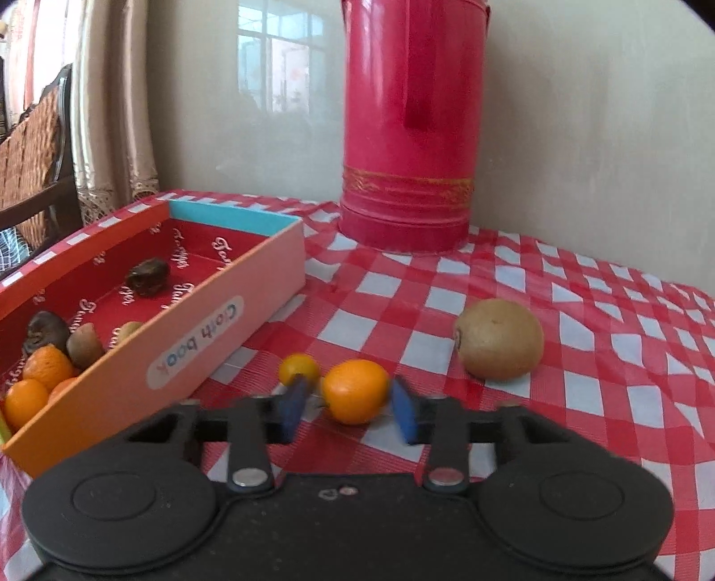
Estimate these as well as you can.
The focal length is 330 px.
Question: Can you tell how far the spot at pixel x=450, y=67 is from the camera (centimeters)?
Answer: 22.8 cm

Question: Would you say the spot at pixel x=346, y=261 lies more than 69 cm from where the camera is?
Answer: no

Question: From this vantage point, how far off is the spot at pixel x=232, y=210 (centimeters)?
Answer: 27.0 cm

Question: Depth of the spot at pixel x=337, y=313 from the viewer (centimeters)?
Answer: 24.3 cm

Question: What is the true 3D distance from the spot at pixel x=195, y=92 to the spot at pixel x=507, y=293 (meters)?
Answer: 0.621 m

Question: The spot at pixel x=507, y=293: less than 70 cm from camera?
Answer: yes

